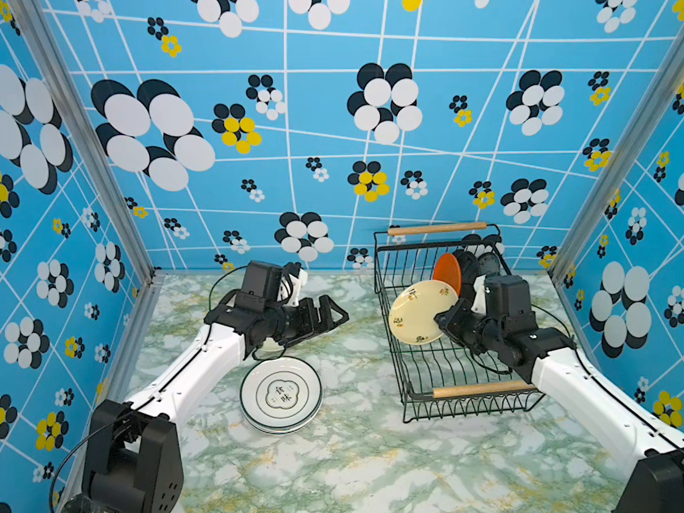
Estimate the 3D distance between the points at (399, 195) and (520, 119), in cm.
30.8
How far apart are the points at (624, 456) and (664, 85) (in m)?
0.78
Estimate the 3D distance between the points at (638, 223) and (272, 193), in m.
0.84
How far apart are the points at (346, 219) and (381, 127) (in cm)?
26.4
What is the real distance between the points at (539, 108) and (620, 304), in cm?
49.2
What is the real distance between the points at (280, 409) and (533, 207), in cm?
81.2
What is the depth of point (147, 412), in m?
0.47
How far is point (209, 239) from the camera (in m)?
1.18
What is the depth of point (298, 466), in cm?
88.3
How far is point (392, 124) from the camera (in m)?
0.94
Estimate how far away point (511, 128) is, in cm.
94.0
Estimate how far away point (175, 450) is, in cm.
47.3
